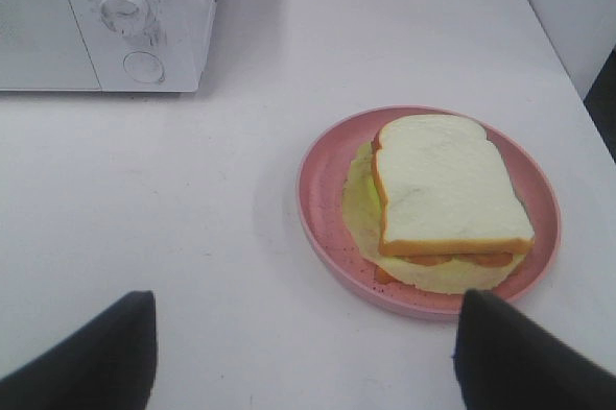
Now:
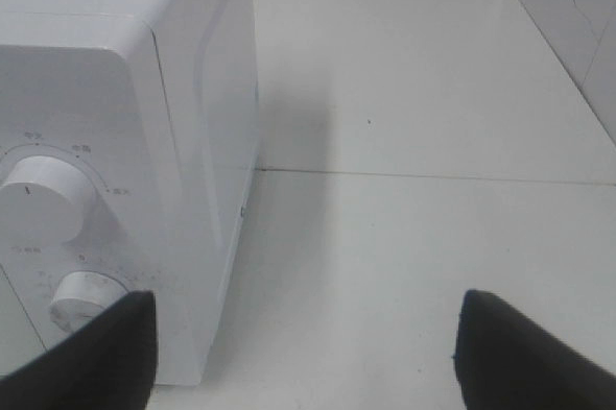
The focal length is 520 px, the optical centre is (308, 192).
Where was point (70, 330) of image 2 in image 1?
[113, 28]
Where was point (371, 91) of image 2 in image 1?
out of view
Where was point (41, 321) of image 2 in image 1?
[89, 35]
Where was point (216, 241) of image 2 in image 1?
out of view
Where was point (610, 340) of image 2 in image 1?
[476, 68]
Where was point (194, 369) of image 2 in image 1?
[193, 77]
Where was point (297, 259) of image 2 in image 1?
[259, 32]
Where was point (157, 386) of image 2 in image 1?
[167, 101]
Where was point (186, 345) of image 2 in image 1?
[187, 54]
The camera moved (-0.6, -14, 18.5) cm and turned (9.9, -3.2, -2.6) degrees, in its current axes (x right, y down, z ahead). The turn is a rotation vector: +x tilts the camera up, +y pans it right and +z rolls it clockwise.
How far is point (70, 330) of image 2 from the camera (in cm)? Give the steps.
Same point in image 1: (113, 28)
Lens distortion: small
With the camera's turn undone = (113, 28) rotated by (-9.9, 3.2, 2.6) degrees = (158, 117)
Parallax in y = 117 - 330 = -213 px
Pixels from centre = 117 - 192 = -75 px
Depth = (focal length * move down - pixels from centre * move ahead) / parallax = (520 * (-14) - (-75) * 18.5) / (-213) = (-7280 - (-1387.5)) / (-213) = -5892.5 / (-213) = 27.7 cm
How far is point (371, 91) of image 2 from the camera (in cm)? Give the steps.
Same point in image 1: out of view, so can't triangulate
Estimated depth ≈ 67.9 cm
